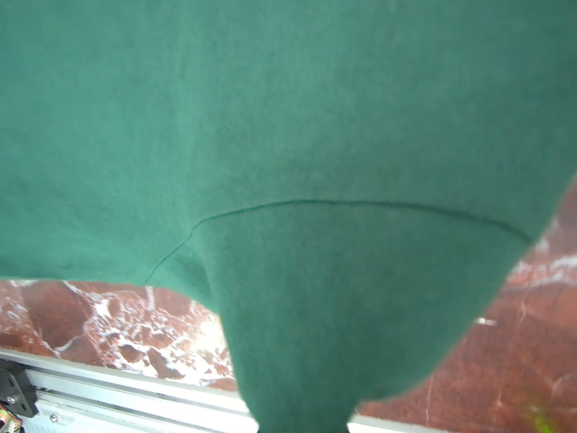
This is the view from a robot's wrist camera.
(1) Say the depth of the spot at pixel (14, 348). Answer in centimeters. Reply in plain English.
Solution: The spot at pixel (14, 348) appears at a camera distance of 29.3 cm.
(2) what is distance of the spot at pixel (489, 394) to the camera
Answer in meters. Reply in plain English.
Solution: Along the camera's viewing axis, the spot at pixel (489, 394) is 0.142 m out.
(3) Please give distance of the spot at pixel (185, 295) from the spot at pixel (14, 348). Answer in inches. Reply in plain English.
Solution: The distance of the spot at pixel (185, 295) from the spot at pixel (14, 348) is about 10.7 in.
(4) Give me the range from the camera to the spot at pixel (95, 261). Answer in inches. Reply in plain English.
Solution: The range from the camera to the spot at pixel (95, 261) is 7.6 in.
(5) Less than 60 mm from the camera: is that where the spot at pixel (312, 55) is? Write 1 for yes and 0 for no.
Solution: 0
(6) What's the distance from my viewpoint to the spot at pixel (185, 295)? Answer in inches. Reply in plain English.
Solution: The range from the camera to the spot at pixel (185, 295) is 7.3 in.
